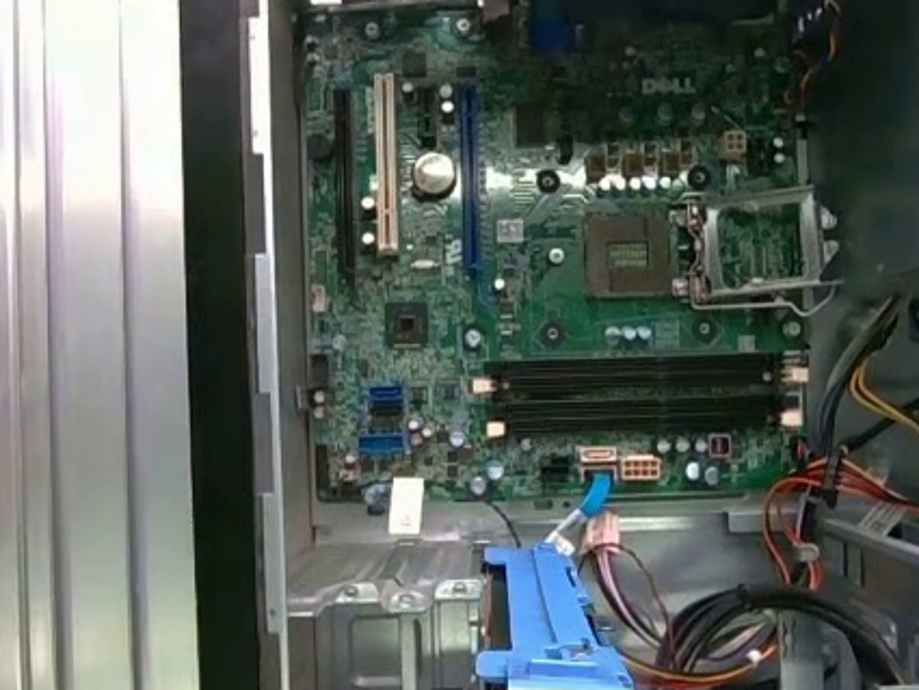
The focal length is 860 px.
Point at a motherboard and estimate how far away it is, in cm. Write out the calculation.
Position in the image: (567, 245)
Opposite edges: (307, 253), (826, 244)
Size in the image = sqrt((826 - 307)^2 + (253 - 244)^2) = 519 px
Physical size: about 24.7 cm
Distance from the camera = focal length * physical size / size in the image = 860 * 24.7 / 519 = 40.9 cm
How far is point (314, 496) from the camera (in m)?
0.42
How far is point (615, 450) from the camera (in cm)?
41.4
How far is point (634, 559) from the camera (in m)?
0.43
